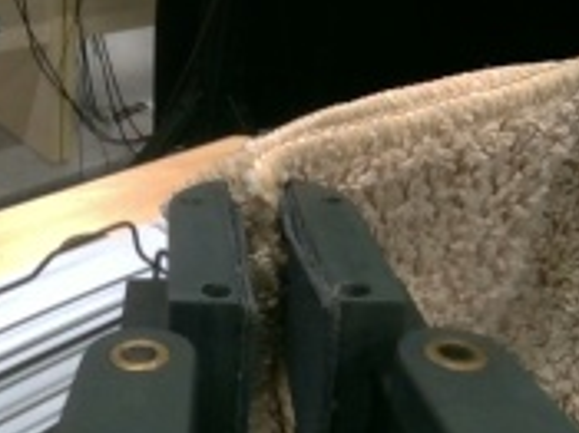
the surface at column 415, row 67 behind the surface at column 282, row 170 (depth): 52.8 in
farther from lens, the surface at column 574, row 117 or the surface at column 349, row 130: The surface at column 574, row 117
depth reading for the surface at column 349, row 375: 3.1 in
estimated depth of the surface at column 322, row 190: 4.0 in
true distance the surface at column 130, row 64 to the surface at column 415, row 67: 30.6 in
